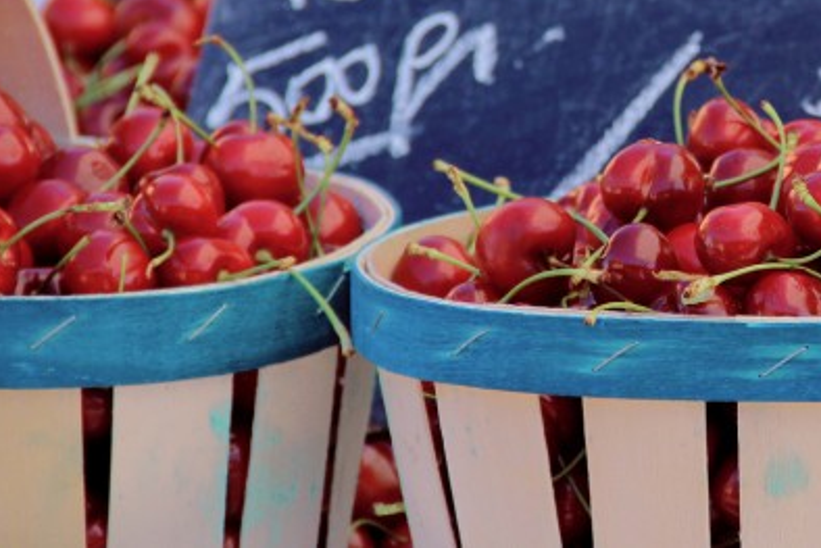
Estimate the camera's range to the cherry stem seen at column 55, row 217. 75.0 centimeters
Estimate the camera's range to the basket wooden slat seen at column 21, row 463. 71.6 centimeters
